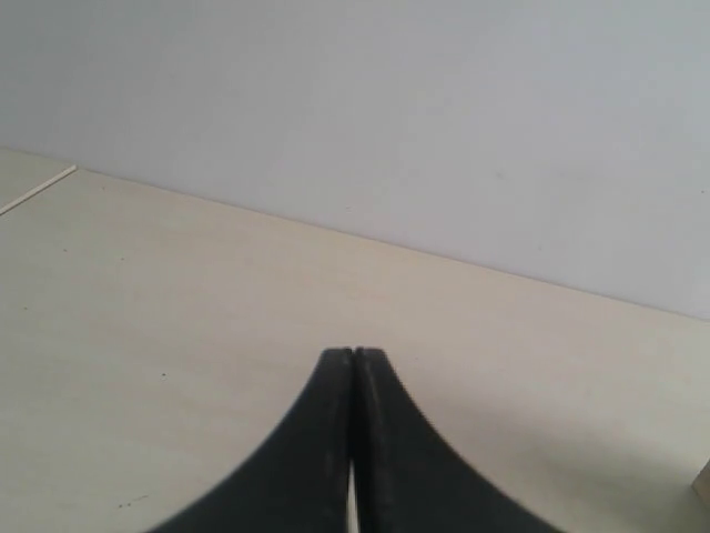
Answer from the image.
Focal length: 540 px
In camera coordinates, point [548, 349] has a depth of 0.57m.
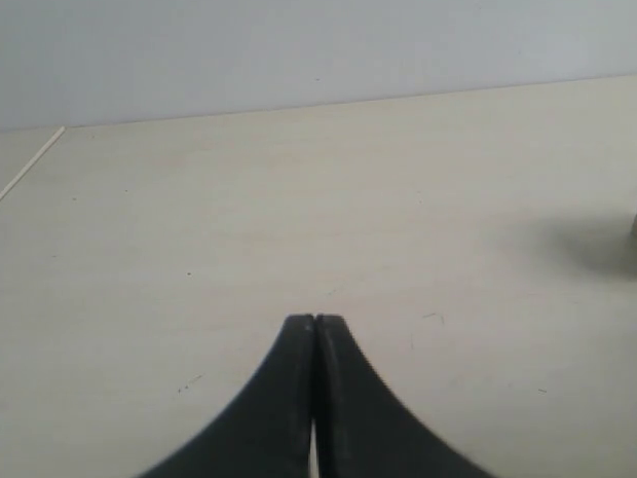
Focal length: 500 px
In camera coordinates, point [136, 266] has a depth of 0.44m.
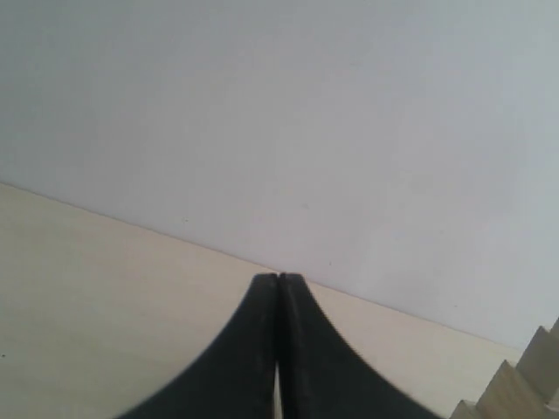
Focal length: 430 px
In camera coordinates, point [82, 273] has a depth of 0.54m.
